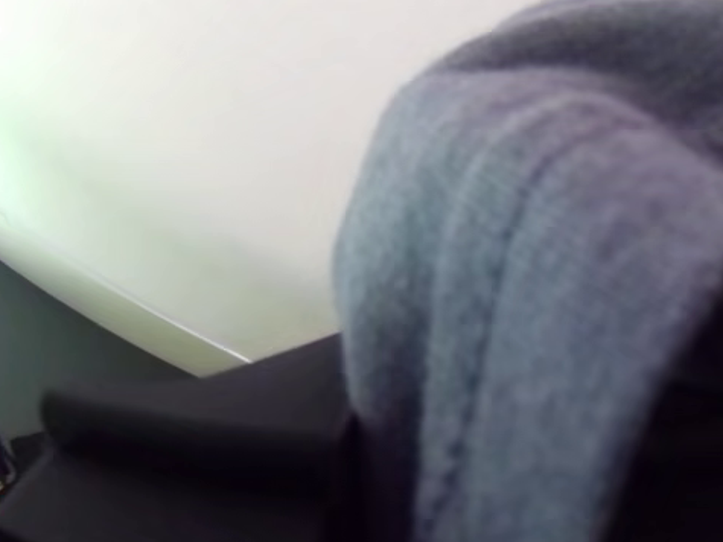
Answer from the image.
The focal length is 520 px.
1. Out of point (57, 424) and point (215, 280), which one is the farther away?
Point (215, 280)
2. Depth of point (297, 323) from the viewer? Answer in cm. Roughly is fine. Don't use digits.
Ninety-nine centimetres
3. If I'm looking through this camera, how far away is point (34, 12)? Answer in cm. Roughly is fine. Don't use digits.
Forty-eight centimetres
4. Depth of point (315, 405) from the viewer? Answer in cm. Roughly is fine. Don't use digits.
Five centimetres
